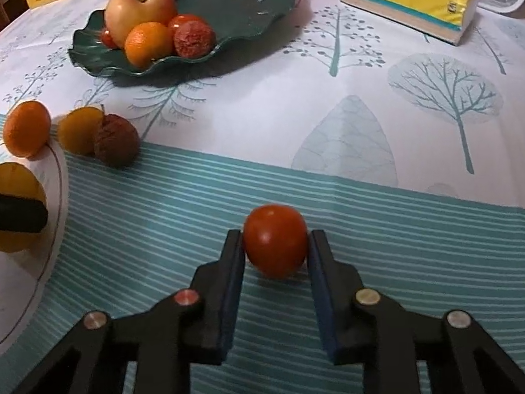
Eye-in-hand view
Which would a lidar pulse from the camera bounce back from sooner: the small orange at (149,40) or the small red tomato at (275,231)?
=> the small red tomato
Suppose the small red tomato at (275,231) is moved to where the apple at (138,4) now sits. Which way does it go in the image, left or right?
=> left
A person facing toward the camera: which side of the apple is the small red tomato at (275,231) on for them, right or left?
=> left
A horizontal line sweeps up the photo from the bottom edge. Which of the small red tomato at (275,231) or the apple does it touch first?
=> the small red tomato
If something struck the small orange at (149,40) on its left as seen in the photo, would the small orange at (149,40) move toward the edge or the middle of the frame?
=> the middle
